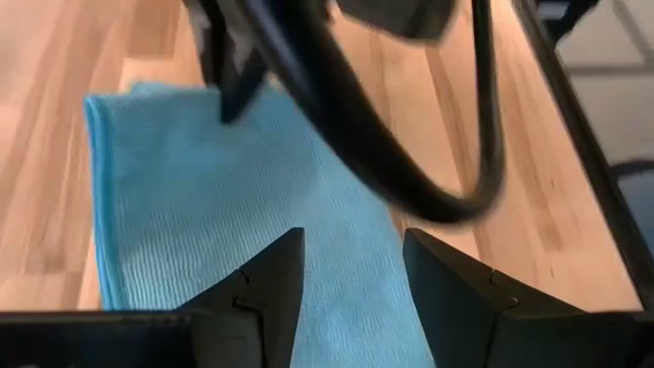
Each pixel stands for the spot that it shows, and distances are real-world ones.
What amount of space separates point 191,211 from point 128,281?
46mm

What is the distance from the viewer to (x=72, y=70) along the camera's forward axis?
0.221 metres

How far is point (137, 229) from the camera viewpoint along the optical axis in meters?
0.177

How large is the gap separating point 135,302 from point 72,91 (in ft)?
0.491

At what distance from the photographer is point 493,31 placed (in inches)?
10.71

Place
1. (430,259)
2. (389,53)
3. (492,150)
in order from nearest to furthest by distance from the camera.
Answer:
(430,259) < (492,150) < (389,53)

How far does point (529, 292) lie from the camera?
0.064m

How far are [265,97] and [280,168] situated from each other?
52mm

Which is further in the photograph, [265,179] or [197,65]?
[197,65]

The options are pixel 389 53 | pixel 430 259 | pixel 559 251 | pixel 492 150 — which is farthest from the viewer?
pixel 389 53

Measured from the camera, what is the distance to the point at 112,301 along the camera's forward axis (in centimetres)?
16.1

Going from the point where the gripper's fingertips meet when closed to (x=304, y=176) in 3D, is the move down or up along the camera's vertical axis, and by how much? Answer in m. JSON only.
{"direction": "up", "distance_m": 0.025}

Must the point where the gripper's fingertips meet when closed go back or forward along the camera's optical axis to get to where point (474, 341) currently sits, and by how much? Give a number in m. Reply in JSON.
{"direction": "back", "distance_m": 0.044}

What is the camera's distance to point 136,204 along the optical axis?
181 millimetres

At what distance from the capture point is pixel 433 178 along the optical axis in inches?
8.41

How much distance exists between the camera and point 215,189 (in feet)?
0.625

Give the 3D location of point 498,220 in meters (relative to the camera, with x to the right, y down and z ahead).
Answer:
(0.106, 0.021, 0.207)

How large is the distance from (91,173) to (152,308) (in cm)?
8.7

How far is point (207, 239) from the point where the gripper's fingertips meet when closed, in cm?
10.4

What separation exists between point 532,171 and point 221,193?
20.5cm

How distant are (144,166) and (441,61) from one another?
0.222 meters

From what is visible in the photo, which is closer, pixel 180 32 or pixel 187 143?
pixel 187 143

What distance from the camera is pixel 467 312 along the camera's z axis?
0.224ft

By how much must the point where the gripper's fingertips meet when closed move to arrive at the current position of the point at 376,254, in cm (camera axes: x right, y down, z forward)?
(1.6, 1.9, 7.7)

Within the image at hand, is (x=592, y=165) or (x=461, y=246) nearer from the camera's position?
(x=461, y=246)

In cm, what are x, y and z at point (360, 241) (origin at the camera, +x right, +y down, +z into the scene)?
(1.7, 3.1, 18.8)

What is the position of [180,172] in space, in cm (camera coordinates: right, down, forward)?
(-8.6, -0.9, 19.1)
